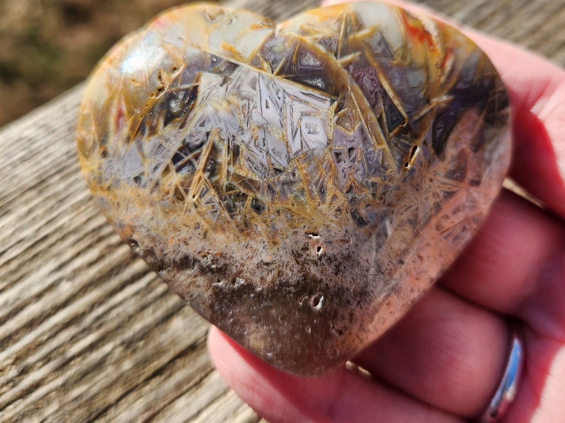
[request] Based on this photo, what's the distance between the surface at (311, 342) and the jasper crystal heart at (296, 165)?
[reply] Approximately 3 centimeters
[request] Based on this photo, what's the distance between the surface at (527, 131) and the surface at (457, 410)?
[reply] Approximately 6 centimeters
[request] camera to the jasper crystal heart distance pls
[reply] Approximately 15 centimeters
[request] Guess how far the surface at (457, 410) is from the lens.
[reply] Approximately 17 centimeters
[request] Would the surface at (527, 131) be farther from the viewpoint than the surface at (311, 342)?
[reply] Yes
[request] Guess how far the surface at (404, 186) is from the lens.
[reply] Approximately 15 centimeters
